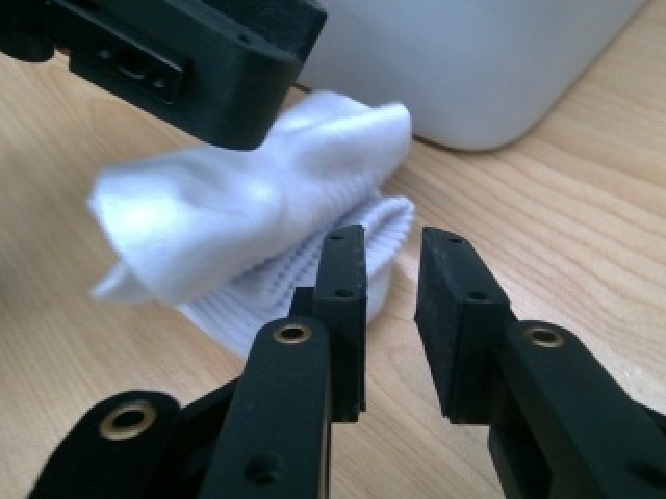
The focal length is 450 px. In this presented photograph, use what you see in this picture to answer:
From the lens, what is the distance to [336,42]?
0.186 m

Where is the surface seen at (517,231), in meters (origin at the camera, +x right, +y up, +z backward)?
(0.068, 0.007, -0.164)

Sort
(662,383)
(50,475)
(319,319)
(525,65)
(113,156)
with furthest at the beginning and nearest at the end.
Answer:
(113,156) → (525,65) → (662,383) → (319,319) → (50,475)

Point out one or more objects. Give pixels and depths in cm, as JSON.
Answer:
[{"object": "sock", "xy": [259, 208], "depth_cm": 13.7}]

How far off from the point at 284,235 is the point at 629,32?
0.206 meters

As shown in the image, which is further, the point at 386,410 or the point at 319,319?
the point at 386,410

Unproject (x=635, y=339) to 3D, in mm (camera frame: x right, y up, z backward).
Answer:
(94, -28, -135)

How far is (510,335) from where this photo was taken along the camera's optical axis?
0.070 metres

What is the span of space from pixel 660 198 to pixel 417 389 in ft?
0.381

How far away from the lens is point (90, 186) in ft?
0.719

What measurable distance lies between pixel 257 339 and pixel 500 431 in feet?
0.141

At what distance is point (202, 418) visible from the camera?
2.54 inches

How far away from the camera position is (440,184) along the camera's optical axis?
0.601 feet

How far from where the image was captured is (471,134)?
177 millimetres

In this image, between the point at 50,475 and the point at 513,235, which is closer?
the point at 50,475

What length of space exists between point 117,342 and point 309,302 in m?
0.110

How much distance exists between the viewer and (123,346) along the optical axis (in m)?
0.166

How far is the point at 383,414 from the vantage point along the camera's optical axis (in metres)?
0.136
